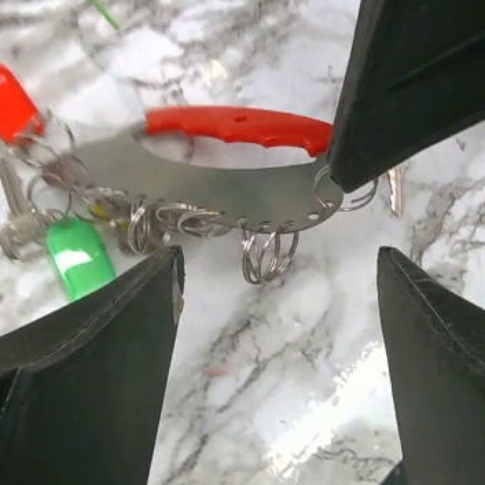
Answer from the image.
Input: Measure the sideways offset of the green tag from the jaws. (Unit: mm) Tell me briefly.
Output: Estimate: 94mm to the left.
Input: How far am I from the red-tagged key, measured at the fingertips, in mm? Tell me briefly.
Output: Estimated at 181mm.
Input: How much does the wrist need to advance for the fingertips to be even with the green tag, in mm? Tell me briefly.
Output: Roughly 53mm.
